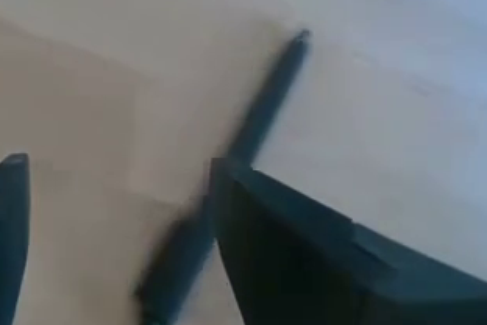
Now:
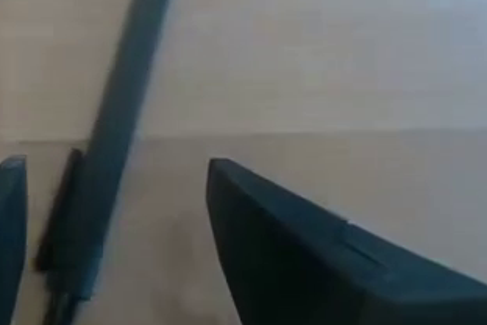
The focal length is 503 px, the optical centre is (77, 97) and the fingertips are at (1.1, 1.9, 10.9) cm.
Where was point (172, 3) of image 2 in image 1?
[275, 124]
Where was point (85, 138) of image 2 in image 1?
[188, 207]
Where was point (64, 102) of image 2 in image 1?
[177, 173]
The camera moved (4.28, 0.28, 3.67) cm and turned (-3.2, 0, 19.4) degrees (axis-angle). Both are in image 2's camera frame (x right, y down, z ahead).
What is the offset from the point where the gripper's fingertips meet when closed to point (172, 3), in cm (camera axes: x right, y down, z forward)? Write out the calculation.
Same point in image 1: (275, 124)
Lens distortion: small
Without the rotation = (275, 124) rotated by (3.2, 0, -19.4) degrees = (268, 29)
Disparity in x = 268 - 172 = 96 px
Pixels from centre = 268 - 77 = 191 px
Depth = (focal length * move right - pixels from centre * move ahead) / disparity = (503 * 4.28 - 191 * 3.67) / 96 = (2152.84 - 700.97) / 96 = 1451.87 / 96 = 15.1 cm
Right of the camera = (x - centre x) * depth / focal length = (172 - 77) * 15.1 / 503 = 2.9 cm
Down from the camera = (y - centre y) * depth / focal length = (3 - 97) * 15.1 / 503 = -2.8 cm
From the fingertips = (right, down, depth) - fingertips = (2.9, -2.8, 15.1) - (1.1, 1.9, 10.9) = (1.8, -4.7, 4.2) cm
Between the fingers? no
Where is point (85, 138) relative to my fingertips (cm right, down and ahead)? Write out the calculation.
Same point in image 1: (188, 207)
Lens distortion: small
Without the rotation = (188, 207) rotated by (3.2, 0, -19.4) degrees = (212, 136)
Disparity in x = 212 - 85 = 127 px
Pixels from centre = 212 - 77 = 135 px
Depth = (focal length * move right - pixels from centre * move ahead) / disparity = (503 * 4.28 - 135 * 3.67) / 127 = (2152.84 - 495.45) / 127 = 1657.39 / 127 = 13.1 cm
Right of the camera = (x - centre x) * depth / focal length = (85 - 77) * 13.1 / 503 = 0.2 cm
Down from the camera = (y - centre y) * depth / focal length = (138 - 97) * 13.1 / 503 = 1.1 cm
From the fingertips = (right, down, depth) - fingertips = (0.2, 1.1, 13.1) - (1.1, 1.9, 10.9) = (-0.9, -0.8, 2.2) cm
Between the fingers? no
